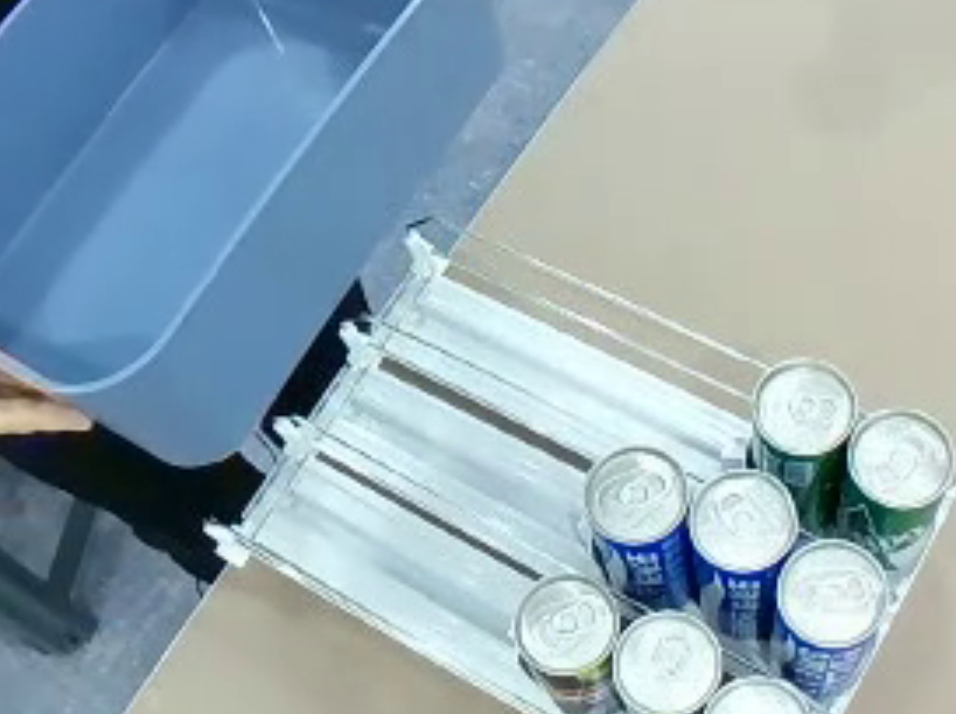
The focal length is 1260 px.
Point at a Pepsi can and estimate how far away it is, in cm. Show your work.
Pixel: (632, 495)
Edge pixels: (594, 530), (685, 527)
Size in the image = √((685 − 594)² + (530 − 527)²) = 91 px
Real size ≈ 4.3 cm
Distance = focal length × real size / size in the image = 1260 × 4.3 / 91 = 59.5 cm
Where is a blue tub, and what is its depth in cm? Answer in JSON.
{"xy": [204, 117], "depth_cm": 61.7}
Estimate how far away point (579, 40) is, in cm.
206.7
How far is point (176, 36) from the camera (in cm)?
63.3
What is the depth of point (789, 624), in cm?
56.1
